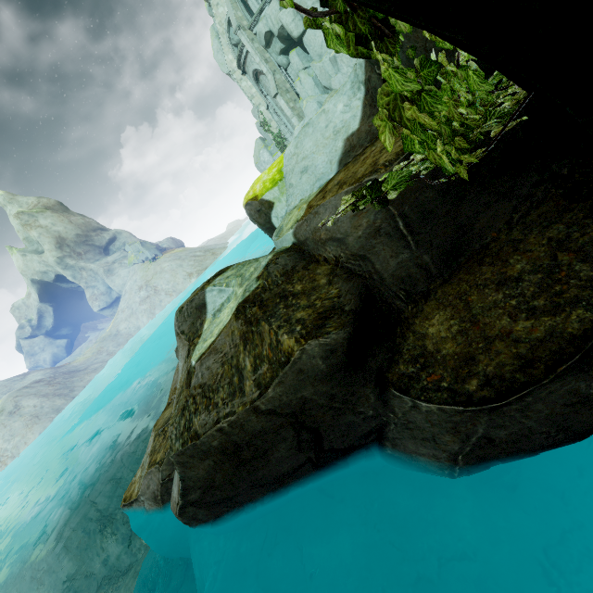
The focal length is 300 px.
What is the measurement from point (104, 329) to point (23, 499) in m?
42.7

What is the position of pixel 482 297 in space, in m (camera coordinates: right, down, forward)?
(1.51, 0.01, 2.41)

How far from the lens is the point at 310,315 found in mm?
2918

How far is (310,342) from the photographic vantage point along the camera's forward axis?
2.63 metres

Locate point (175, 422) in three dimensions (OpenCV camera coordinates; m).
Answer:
(-1.37, 1.43, 3.37)

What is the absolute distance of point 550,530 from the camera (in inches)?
83.4

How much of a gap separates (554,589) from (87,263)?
211 feet

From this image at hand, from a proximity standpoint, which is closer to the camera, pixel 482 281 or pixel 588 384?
pixel 588 384

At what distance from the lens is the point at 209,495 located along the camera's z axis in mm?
3469

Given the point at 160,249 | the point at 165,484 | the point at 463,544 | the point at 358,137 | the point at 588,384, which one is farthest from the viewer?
the point at 160,249

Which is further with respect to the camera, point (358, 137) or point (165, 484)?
point (165, 484)

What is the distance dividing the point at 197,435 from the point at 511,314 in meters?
3.05

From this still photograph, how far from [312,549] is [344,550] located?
0.41 m

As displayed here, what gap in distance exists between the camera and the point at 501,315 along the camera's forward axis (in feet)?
7.29

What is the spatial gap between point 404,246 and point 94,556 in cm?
2625

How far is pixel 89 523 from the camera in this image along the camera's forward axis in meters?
19.0

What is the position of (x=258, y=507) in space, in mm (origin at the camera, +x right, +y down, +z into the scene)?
(-457, 2567, 3611)

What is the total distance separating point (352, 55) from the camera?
56.4 inches

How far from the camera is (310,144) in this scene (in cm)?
453

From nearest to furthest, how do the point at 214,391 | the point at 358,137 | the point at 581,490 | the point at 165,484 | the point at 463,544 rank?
the point at 581,490, the point at 463,544, the point at 214,391, the point at 358,137, the point at 165,484

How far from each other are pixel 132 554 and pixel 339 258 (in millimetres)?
24340

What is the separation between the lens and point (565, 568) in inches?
76.8
